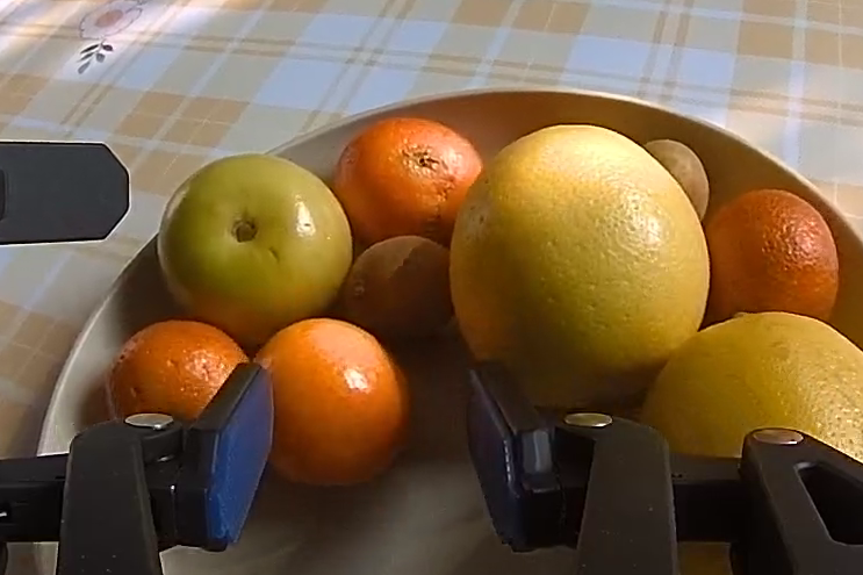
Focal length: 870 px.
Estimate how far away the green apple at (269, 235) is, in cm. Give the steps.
Actual size ≈ 4.6 cm
Edges: (169, 290), (336, 200)
Size in pixels = √((336 - 169)² + (290 - 200)²) = 190 px
Distance from the camera = focal length × actual size / size in pixels = 870 × 4.6 / 190 = 21.1 cm
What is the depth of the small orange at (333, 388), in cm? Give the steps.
Actual size ≈ 3.2 cm
Edges: (325, 318), (345, 484)
Size in pixels = √((345 - 325)² + (484 - 318)²) = 167 px
Distance from the camera = focal length × actual size / size in pixels = 870 × 3.2 / 167 = 16.7 cm
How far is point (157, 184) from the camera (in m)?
0.293
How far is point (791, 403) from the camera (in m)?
0.129
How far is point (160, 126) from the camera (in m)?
0.317
